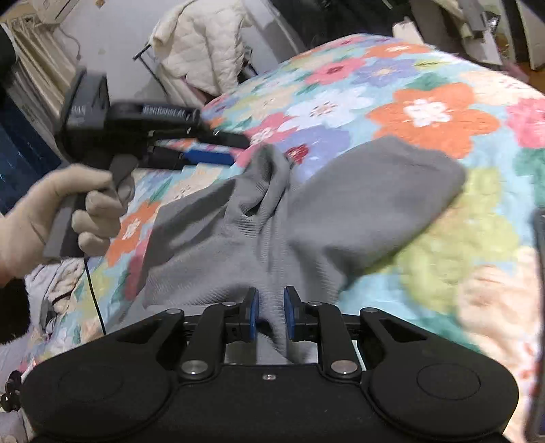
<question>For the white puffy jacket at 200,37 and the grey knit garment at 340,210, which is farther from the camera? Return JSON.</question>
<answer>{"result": "white puffy jacket"}</answer>
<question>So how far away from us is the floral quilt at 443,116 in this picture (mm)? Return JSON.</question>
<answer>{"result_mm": 216}</answer>
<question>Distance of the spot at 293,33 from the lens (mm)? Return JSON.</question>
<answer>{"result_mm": 1056}</answer>
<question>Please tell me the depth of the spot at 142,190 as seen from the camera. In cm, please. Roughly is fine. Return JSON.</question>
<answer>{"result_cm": 64}</answer>
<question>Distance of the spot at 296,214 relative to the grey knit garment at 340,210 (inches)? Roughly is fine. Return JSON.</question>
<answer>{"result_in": 2}</answer>
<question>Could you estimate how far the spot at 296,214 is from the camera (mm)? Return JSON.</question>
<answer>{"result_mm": 229}</answer>
